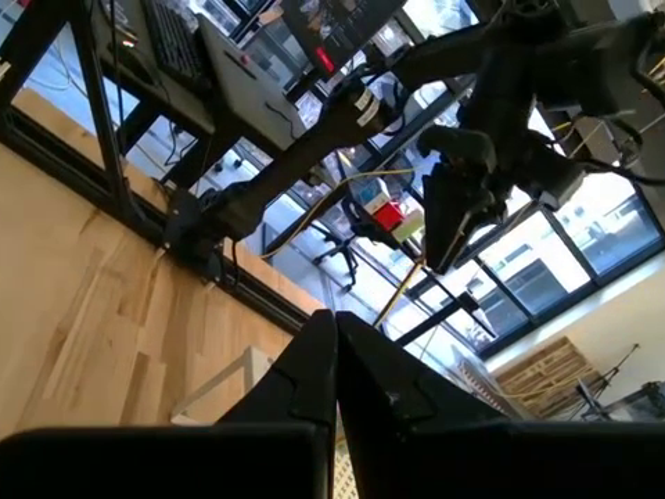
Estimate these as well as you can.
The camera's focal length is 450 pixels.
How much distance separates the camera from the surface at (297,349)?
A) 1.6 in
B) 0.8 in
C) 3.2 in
C
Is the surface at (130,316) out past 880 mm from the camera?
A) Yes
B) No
B
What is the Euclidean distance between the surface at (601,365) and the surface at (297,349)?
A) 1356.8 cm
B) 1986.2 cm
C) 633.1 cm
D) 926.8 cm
C
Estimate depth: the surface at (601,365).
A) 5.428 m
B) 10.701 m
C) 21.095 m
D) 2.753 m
A
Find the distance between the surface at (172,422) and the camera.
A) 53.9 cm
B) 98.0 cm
A
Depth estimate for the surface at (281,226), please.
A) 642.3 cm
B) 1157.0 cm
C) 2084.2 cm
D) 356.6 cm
D
